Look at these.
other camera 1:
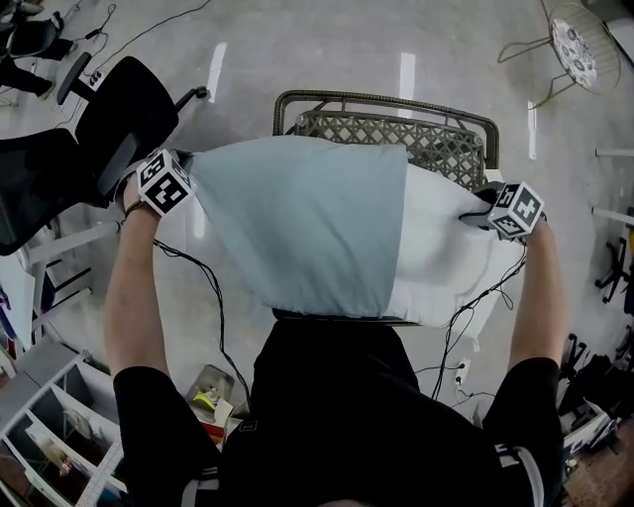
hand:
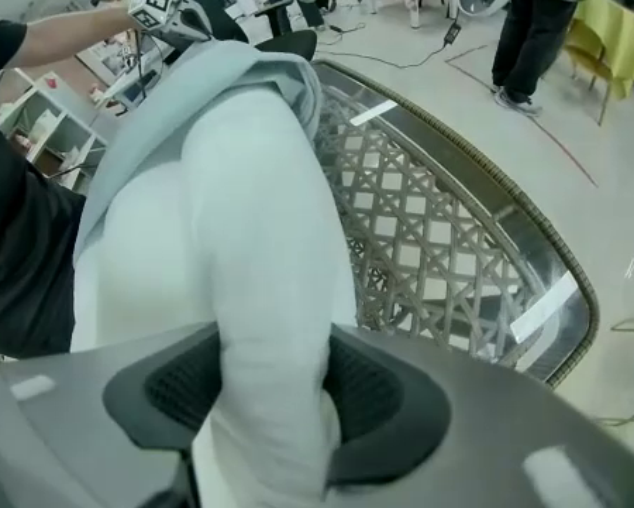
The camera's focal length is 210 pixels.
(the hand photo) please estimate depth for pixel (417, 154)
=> 0.252 m
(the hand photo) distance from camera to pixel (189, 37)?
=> 0.269 m
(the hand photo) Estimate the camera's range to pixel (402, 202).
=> 0.244 m
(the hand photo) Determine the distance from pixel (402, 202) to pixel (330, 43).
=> 2.378 m
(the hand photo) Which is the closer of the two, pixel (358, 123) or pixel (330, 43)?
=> pixel (358, 123)
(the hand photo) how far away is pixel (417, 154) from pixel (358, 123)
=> 0.107 m
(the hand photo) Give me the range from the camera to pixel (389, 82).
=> 1.170 m
